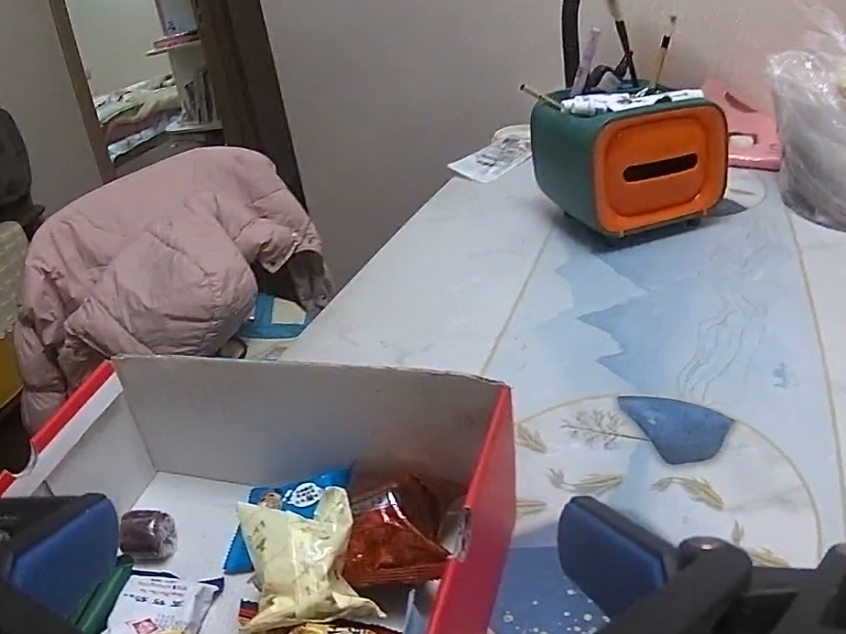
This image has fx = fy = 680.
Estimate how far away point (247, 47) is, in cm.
267.7
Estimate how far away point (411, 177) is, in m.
1.328
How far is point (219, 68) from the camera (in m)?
2.702
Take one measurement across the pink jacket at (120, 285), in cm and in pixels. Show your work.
True size: about 55.9 cm
Opposite edges: (15, 331), (303, 208)
Apparent size = sqrt((303 - 15)^2 + (331 - 208)^2) = 313 px
